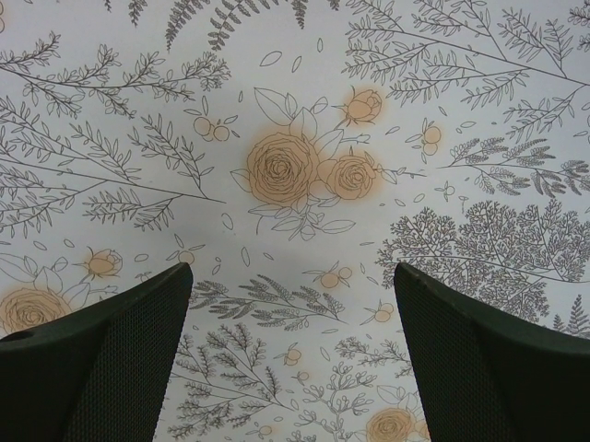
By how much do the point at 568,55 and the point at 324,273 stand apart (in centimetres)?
18.8

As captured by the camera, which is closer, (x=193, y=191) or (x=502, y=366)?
(x=502, y=366)

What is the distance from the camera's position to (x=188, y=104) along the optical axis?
0.612ft

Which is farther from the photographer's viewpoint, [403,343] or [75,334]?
[403,343]

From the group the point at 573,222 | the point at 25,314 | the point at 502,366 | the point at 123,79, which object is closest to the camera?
the point at 502,366

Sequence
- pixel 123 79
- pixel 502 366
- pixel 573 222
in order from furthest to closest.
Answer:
1. pixel 573 222
2. pixel 123 79
3. pixel 502 366

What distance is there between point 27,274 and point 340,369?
8.11 inches

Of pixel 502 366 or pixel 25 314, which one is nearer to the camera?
pixel 502 366

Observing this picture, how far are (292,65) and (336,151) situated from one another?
0.051 meters

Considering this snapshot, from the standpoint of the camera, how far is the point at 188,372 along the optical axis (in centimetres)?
24.0

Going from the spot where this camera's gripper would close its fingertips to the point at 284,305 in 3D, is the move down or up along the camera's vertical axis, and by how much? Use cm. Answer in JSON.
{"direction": "down", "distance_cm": 3.2}

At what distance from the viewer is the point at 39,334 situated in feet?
0.248

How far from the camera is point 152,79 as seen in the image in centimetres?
18.1

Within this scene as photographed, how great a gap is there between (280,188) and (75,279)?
13.1 centimetres

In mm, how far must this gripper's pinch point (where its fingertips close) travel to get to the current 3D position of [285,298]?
86

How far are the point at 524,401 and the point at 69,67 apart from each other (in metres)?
0.216

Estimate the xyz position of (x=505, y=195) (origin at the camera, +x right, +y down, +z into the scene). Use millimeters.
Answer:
(132, -19, 226)

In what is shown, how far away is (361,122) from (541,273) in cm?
17.0

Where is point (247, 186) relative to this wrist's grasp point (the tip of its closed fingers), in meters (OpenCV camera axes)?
(-0.025, -0.041, 0.055)

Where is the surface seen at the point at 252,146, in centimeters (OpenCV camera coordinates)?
(-2.4, -4.3, 19.7)

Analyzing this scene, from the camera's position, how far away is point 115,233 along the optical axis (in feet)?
0.668

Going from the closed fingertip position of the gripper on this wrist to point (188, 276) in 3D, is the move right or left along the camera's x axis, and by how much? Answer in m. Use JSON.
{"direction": "left", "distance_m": 0.042}

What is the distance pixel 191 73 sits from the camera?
0.182 m

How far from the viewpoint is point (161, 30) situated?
174 mm

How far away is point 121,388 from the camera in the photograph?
0.091 metres

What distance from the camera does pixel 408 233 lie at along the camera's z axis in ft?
0.743

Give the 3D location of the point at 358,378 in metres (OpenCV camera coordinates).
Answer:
(0.045, 0.111, 0.260)
